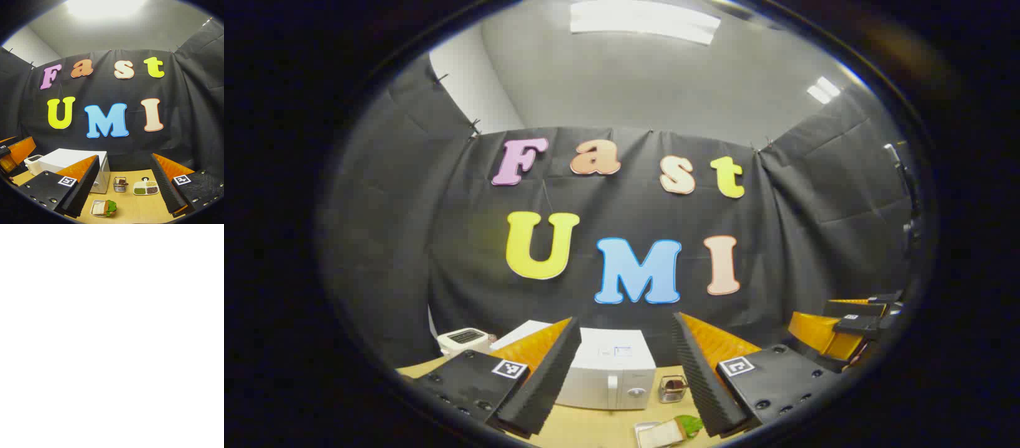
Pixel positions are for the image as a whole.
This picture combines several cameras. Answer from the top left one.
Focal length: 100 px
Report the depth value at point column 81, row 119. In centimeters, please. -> The distance from the camera to point column 81, row 119 is 80.8 cm.
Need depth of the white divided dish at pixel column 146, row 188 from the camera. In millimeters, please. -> From the lens, the white divided dish at pixel column 146, row 188 is about 404 mm away.
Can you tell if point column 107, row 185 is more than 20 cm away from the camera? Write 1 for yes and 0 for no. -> 1
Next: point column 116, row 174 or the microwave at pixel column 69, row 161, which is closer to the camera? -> Looking at point column 116, row 174 and the microwave at pixel column 69, row 161, the camera sits closer to the microwave at pixel column 69, row 161.
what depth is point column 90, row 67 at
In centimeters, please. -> Point column 90, row 67 appears at a camera distance of 85.8 cm.
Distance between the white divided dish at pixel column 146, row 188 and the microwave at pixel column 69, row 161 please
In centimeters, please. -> The Euclidean distance from the white divided dish at pixel column 146, row 188 to the microwave at pixel column 69, row 161 measures 48.9 cm.
